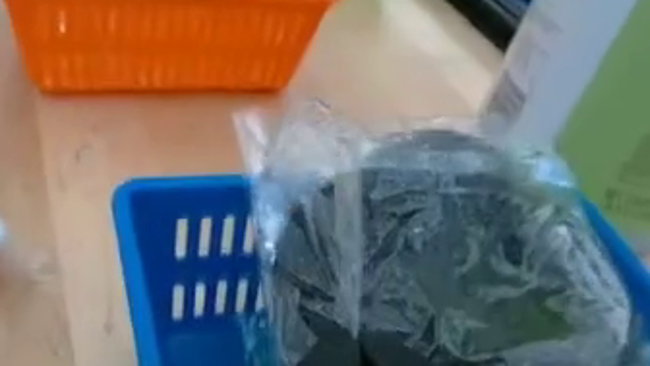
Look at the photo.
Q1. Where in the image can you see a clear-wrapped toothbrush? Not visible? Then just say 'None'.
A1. None

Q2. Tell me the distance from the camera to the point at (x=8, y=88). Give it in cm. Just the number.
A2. 28.7

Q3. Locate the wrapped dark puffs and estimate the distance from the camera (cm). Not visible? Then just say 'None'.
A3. (x=455, y=289), 15.2 centimeters

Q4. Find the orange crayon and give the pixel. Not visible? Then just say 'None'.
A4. None

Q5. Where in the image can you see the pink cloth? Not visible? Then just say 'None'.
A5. None

